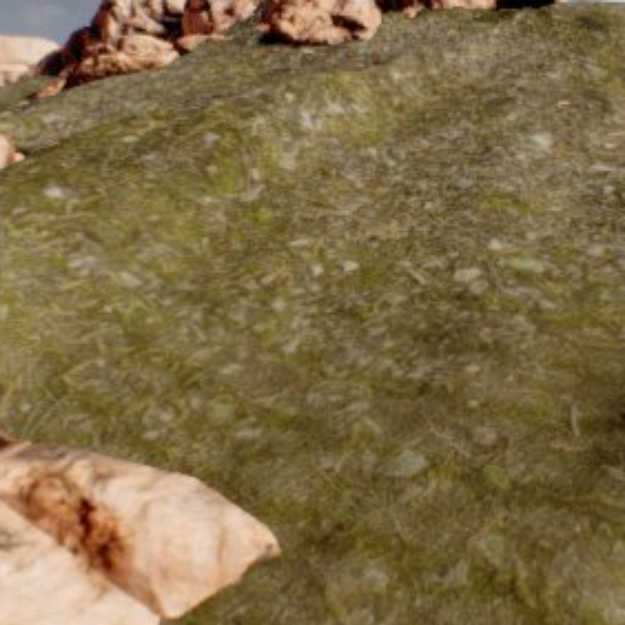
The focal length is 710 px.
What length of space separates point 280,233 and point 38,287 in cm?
1125

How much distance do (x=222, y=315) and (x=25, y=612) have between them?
15624mm

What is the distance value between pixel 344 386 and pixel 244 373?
12.7ft

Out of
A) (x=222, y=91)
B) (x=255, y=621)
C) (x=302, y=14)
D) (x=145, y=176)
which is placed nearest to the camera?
(x=255, y=621)

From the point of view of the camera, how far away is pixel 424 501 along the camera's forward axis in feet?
59.7

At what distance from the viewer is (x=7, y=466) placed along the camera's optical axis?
19.3 m

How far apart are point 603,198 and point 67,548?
3053 centimetres

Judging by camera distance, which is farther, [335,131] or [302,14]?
[302,14]

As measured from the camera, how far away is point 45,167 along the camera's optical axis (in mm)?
38906

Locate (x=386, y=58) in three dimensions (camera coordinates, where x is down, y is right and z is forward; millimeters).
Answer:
(-23801, 7002, 63958)

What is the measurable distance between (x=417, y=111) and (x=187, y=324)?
2923cm

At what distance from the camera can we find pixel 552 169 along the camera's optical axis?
4060 cm

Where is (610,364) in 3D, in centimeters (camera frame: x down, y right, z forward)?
(172, 992, 2246)

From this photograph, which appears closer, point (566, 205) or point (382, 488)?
point (382, 488)

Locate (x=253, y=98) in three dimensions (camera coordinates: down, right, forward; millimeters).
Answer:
(-14060, -3579, 46405)

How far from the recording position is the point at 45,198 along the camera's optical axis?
35769 millimetres

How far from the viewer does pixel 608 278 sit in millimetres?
28337

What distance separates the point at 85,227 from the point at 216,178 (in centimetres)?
796

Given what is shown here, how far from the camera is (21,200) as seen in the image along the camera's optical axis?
35.3m

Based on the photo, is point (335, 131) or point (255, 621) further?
point (335, 131)

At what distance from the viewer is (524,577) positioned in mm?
14941

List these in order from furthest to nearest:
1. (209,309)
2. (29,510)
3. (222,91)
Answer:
(222,91), (209,309), (29,510)

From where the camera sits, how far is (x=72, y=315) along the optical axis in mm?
29369
